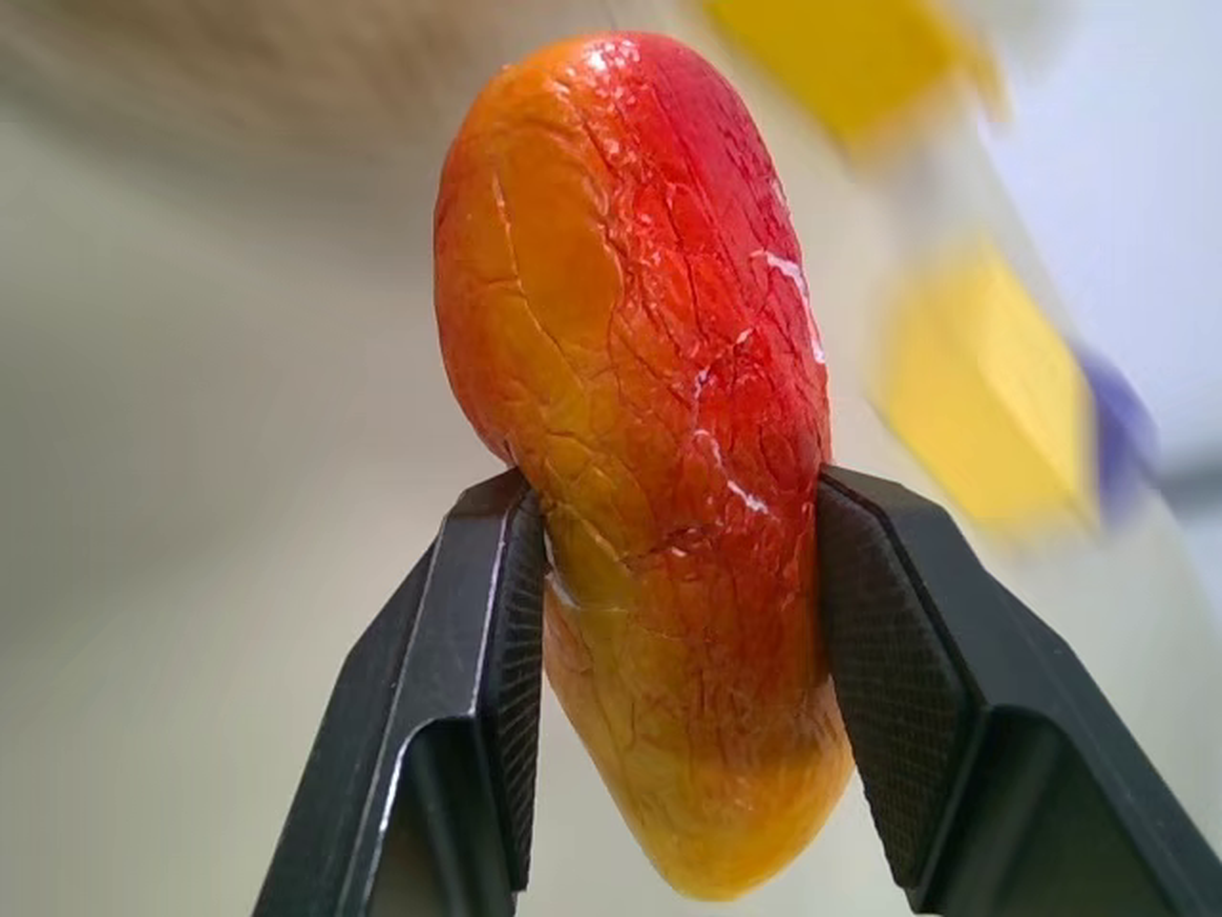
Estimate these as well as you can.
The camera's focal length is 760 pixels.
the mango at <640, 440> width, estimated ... 3.4 centimeters.
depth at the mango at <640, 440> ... 7.7 centimeters.
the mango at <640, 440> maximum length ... 10.1 centimeters.
